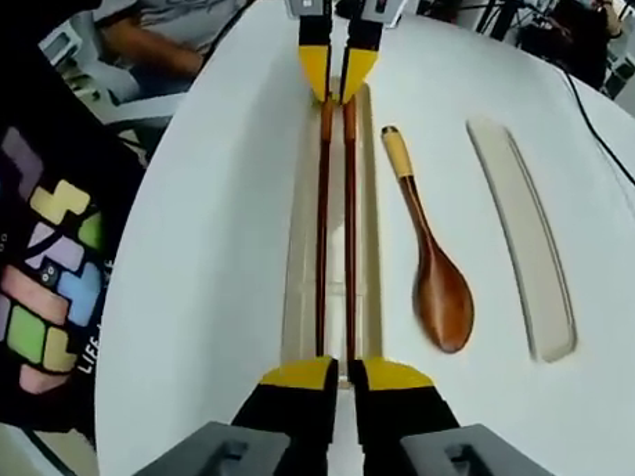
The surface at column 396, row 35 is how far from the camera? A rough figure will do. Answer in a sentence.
In this image, the depth of the surface at column 396, row 35 is roughly 13 inches.
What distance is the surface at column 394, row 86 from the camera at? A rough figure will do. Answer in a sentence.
The surface at column 394, row 86 has a depth from the camera of 10 inches.
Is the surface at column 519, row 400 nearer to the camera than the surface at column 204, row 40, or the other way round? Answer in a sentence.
Comparing the surface at column 204, row 40 with the surface at column 519, row 400, the nearer to the camera is the surface at column 519, row 400.
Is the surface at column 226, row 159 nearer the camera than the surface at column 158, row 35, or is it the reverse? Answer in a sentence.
Of the surface at column 158, row 35 and the surface at column 226, row 159, the one nearer the lens is the surface at column 226, row 159.
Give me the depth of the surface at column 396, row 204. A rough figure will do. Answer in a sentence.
The distance from the camera to the surface at column 396, row 204 is 8 inches.
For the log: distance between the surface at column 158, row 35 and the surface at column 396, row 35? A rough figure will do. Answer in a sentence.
The segment joining the surface at column 158, row 35 and the surface at column 396, row 35 has a length of 20 inches.
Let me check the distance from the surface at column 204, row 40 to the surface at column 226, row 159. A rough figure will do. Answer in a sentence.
The straight-line distance between the surface at column 204, row 40 and the surface at column 226, row 159 is 20 inches.
